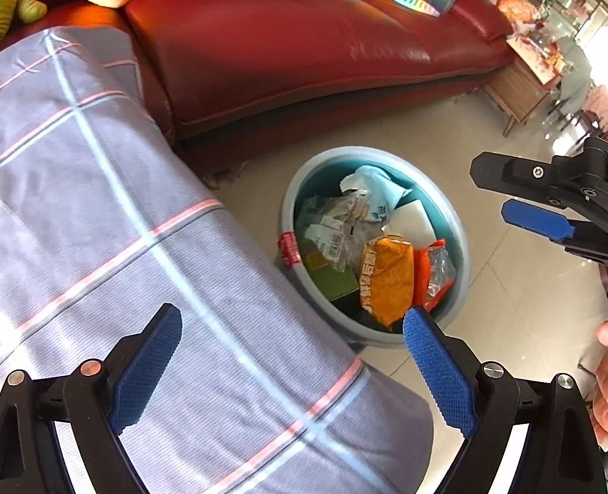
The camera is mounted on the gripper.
[request] Which is further off, the round grey bin located at (294,186) or the plaid lilac cloth located at (83,205)?
1. the round grey bin
2. the plaid lilac cloth
[reply] 1.
[request] Depth of the pale blue bag located at (376,191) from the viewer?
1. 280.9 centimetres
2. 141.8 centimetres
3. 71.6 centimetres
4. 36.1 centimetres
[reply] 4.
[request] From the camera, how far is the red wrapper located at (290,249)?
1. 26.1 centimetres
2. 17.0 centimetres
3. 11.1 centimetres
4. 7.3 centimetres
[reply] 1.
[request] Camera distance of the orange snack bag located at (388,282)?
1. 55.3 centimetres
2. 182.0 centimetres
3. 100.3 centimetres
4. 30.5 centimetres
[reply] 4.
[request] Is the red leather sofa located at (299,28) less than 80 centimetres out from the lens?
1. No
2. Yes
[reply] 2.
[request] Quick one: depth of the spot at (58,136)?
1. 17.3 centimetres
2. 4.0 centimetres
3. 8.3 centimetres
4. 36.2 centimetres
[reply] 1.
